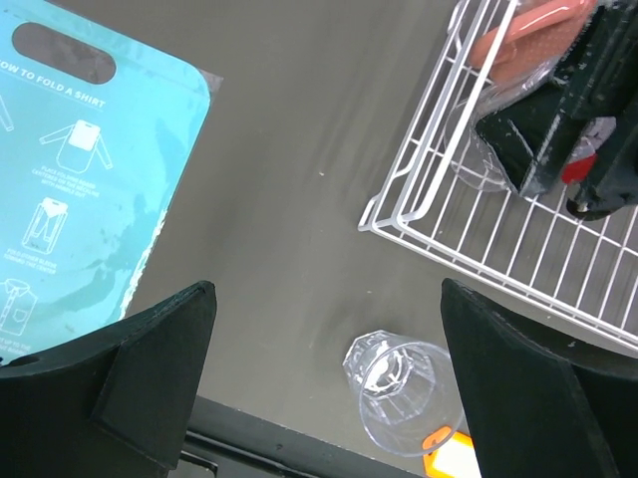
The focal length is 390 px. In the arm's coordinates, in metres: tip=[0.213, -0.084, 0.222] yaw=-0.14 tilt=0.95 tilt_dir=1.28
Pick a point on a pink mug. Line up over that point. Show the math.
Pink mug: at (543, 30)
Spot straight below the gripper: (279, 275)
Gap right in the image ≈ 0.181 m
Gap up in the image ≈ 0.182 m
Image right, in the arm's axes = (cos(yaw), sin(yaw)) = (cos(-0.14), sin(-0.14)) = (0.990, -0.140)
Image up, in the arm's axes = (-sin(yaw), cos(yaw)) = (0.140, 0.990)
Move = gap right × image right + gap up × image up = 0.181 × (0.990, -0.140) + 0.182 × (0.140, 0.990) = (0.205, 0.155) m
New position = tip + move = (0.213, -0.084) + (0.205, 0.155) = (0.418, 0.071) m
Distance to move = √(0.205² + 0.155²) = 0.257 m
Already lined up (within 0.02 m)? 0.257 ≥ 0.02, so no
